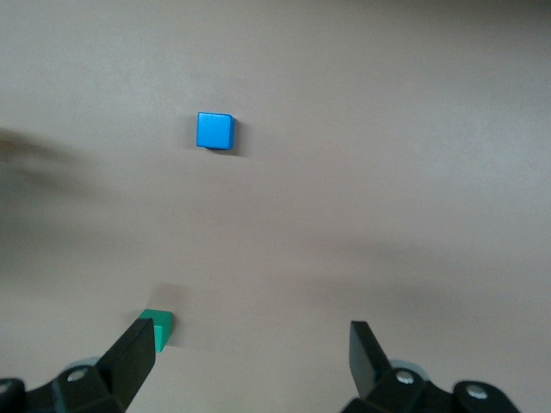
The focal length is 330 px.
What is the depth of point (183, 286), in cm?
58.0
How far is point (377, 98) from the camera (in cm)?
52.5
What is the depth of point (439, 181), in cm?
54.7
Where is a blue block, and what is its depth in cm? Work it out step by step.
Pixel: (215, 126)
Edges: (197, 129), (233, 132)
Span in the image = √((233 - 197)² + (132 - 129)²) = 36 px
True span ≈ 5.2 cm
Depth = focal length · true span / span in the image = 330 · 5.2 / 36 = 47.7 cm
